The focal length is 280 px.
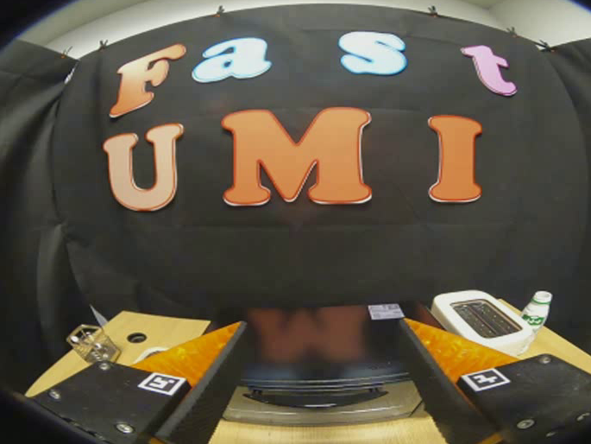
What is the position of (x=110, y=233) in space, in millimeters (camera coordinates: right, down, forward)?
(-663, 41, 845)

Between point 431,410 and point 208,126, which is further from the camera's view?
point 208,126

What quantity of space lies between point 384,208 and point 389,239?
10.0cm

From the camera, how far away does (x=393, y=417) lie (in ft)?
0.950

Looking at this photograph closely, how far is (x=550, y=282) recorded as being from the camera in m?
0.691

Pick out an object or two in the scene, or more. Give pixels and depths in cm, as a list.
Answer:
- toaster oven [321,377]: 25.8 cm

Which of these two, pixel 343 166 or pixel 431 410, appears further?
pixel 343 166

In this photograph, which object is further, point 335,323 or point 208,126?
point 208,126

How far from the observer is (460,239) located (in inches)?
28.16

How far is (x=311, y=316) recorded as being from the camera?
0.406 meters

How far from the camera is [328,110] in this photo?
0.691m

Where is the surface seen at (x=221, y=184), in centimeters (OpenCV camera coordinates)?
(-20.9, -12.0, 76.5)

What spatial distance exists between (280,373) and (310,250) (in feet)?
1.688

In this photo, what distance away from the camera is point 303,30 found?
0.646 m

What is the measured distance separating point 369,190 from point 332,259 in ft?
0.783

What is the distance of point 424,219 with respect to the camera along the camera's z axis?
0.718 metres

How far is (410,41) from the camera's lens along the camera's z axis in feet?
2.035

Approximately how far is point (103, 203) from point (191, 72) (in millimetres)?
575
